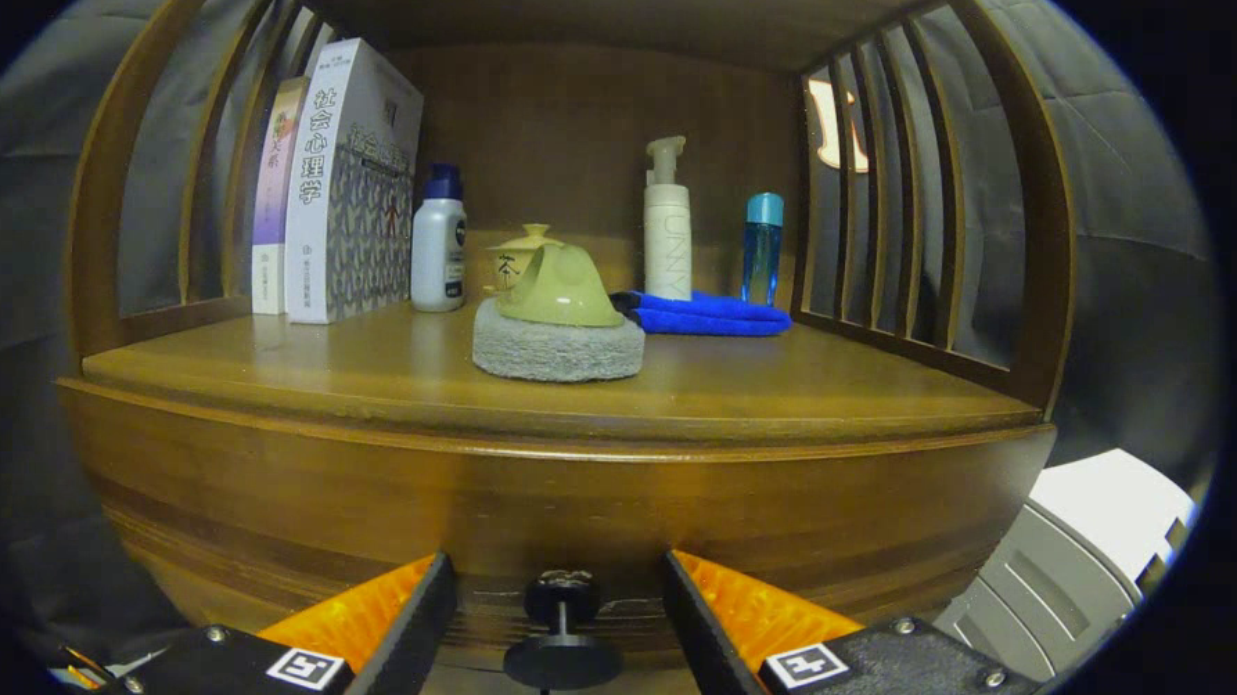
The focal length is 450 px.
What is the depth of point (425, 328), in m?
0.276
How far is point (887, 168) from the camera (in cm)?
27.3
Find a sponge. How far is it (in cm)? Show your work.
Position in the image: (522, 349)
Edges: (475, 333), (641, 360)
Apparent size = sqrt((641 - 475)^2 + (360 - 333)^2) = 168 px
Real size: about 6.9 cm
Distance = focal length * real size / apparent size = 450 * 6.9 / 168 = 18.5 cm
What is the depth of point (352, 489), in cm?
13.2
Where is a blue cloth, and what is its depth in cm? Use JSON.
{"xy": [707, 314], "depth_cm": 31.6}
